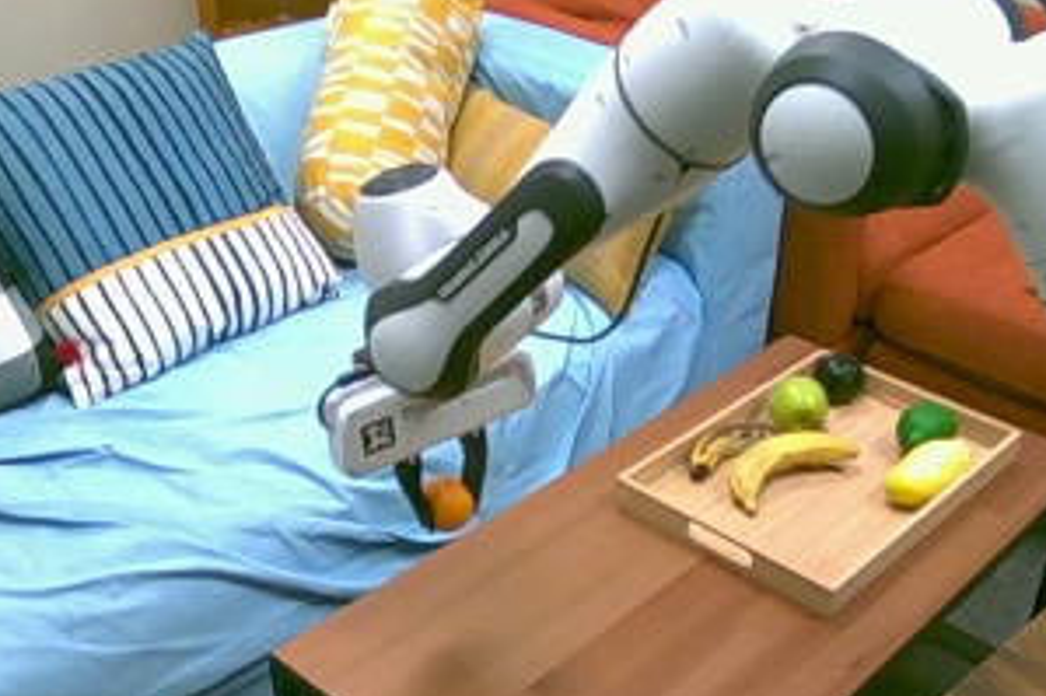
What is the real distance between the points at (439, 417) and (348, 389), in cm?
9.1
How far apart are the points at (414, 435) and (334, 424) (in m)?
0.075
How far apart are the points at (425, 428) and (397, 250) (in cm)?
18.6
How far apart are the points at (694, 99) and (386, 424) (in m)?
0.453
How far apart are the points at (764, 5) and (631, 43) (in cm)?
11.2
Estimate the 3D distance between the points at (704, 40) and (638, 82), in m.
0.062
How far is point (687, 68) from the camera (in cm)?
86.4
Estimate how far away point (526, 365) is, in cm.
125.4
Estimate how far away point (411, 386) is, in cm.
105.3
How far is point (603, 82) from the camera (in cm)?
91.6
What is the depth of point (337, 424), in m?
1.190
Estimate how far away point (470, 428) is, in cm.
127.1
